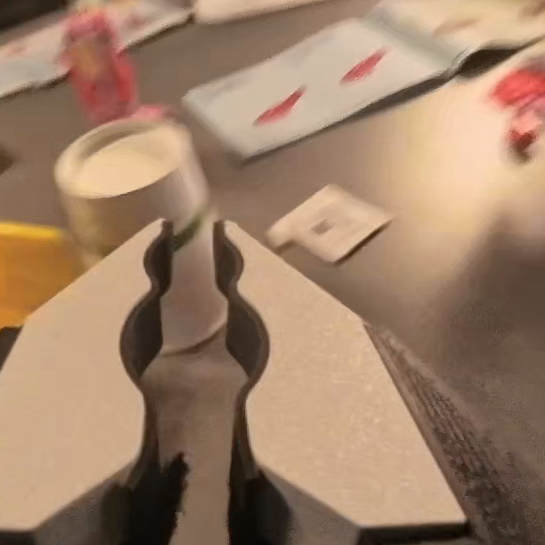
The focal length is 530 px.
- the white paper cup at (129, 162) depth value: 25 centimeters
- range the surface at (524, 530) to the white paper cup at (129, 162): 22 centimeters
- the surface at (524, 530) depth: 7 centimeters
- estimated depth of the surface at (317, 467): 7 centimeters
